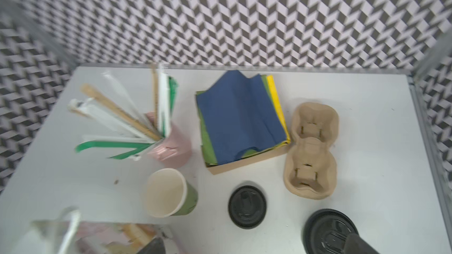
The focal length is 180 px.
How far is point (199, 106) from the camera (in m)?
0.463
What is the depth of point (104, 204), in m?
0.447
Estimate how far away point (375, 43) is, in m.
0.480
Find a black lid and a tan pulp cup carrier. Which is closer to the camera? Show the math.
Black lid: pixel (327, 228), depth ~ 28.3 cm
Tan pulp cup carrier: pixel (310, 174), depth ~ 40.0 cm
Comparison: 28.3 < 40.0
Closer to the camera: black lid
